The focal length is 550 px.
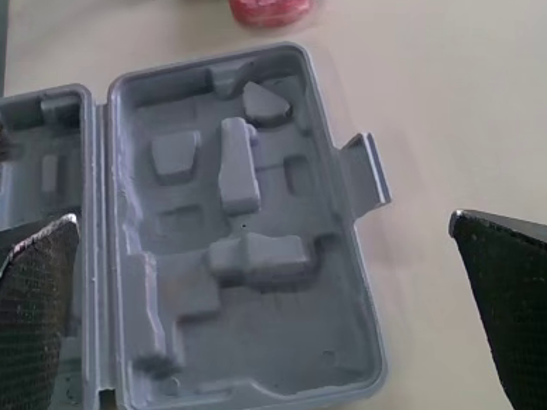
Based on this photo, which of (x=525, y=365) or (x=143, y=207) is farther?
(x=143, y=207)

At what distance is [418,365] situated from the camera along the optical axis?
25.6cm

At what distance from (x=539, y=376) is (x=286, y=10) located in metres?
0.303

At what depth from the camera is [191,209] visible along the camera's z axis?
0.296 meters

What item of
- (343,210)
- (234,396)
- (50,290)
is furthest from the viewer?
(343,210)

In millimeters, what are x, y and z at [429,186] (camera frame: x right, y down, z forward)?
(81, -10, 297)

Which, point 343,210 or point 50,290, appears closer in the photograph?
point 50,290

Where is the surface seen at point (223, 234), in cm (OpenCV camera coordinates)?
(-2.6, 1.5, 28.8)

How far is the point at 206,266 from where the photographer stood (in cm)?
27.7

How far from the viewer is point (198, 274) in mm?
277

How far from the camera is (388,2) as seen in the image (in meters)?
0.360

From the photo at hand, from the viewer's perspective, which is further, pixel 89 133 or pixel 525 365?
pixel 89 133

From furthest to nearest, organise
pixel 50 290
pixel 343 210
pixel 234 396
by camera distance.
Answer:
pixel 343 210
pixel 234 396
pixel 50 290

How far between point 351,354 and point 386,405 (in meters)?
0.026

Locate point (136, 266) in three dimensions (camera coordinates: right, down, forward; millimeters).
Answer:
(-69, 31, 271)

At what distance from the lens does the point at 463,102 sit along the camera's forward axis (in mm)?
320

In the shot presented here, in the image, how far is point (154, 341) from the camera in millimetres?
255

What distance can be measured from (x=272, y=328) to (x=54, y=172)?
0.501 feet

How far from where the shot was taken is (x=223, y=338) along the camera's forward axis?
0.873ft

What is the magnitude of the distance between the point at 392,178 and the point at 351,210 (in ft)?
0.140

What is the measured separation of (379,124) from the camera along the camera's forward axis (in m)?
0.317

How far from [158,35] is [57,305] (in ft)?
1.006

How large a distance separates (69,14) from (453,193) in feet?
0.931
